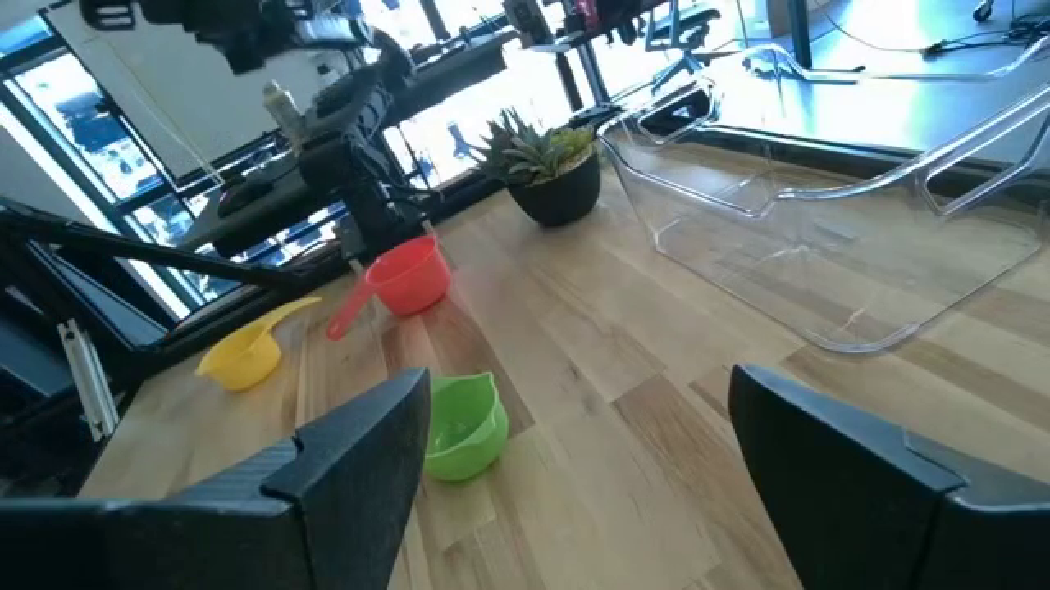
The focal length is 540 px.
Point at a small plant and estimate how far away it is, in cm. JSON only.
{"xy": [527, 156], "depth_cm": 52.6}
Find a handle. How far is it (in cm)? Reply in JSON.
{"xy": [358, 297], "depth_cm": 57.7}
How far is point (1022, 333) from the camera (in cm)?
25.9
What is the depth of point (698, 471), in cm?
26.7
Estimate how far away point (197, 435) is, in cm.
50.4
